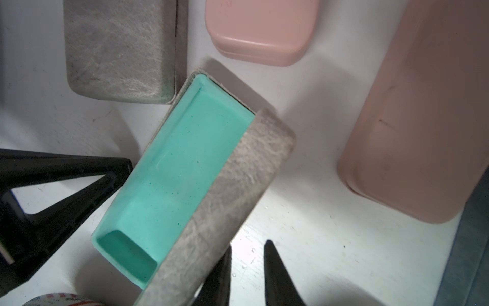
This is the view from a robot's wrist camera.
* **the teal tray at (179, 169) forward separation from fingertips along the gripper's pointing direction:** 0.055 meters.
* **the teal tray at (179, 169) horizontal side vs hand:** Left.
